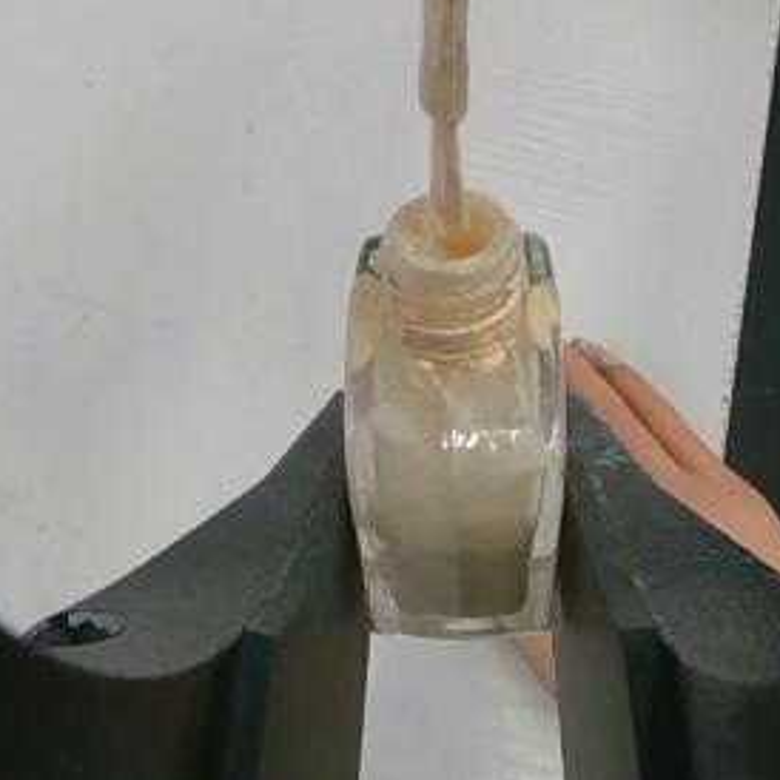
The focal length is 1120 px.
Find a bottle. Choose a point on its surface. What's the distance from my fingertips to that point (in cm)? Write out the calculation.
Where the fingertips would meet: at (464, 417), depth ≈ 14.9 cm
Bottle: at (454, 371), depth ≈ 10.6 cm
Ahead = object depth − fingertip depth = 10.6 − 14.9 = -4.3 cm
Right of the fingertips ≈ 0.0 cm
Down from the fingertips ≈ -0.9 cm
Straight-line distance = √(ahead² + right² + down²) = √((-4.3)² + 0.0² + (-0.9)²) = 4.4 cm
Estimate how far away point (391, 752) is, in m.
0.332
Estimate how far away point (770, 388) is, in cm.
39.4
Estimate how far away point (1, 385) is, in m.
0.375
